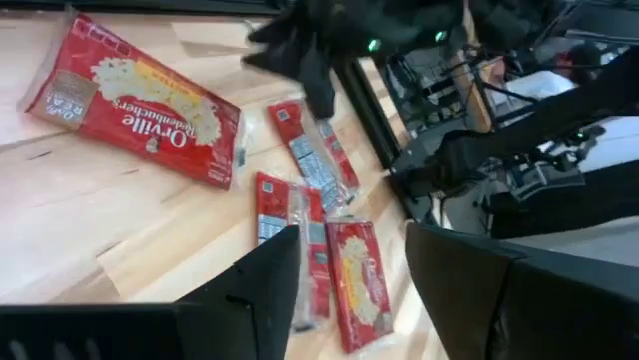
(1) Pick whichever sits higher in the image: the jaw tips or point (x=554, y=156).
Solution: point (x=554, y=156)
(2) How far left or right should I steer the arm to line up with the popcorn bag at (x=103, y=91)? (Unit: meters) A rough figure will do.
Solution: left: 0.21 m
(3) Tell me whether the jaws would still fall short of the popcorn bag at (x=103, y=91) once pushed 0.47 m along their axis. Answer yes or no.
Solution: no
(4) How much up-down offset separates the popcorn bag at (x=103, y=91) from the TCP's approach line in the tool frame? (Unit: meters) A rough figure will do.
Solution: up: 0.03 m
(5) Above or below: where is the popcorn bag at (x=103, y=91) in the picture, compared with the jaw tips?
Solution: above
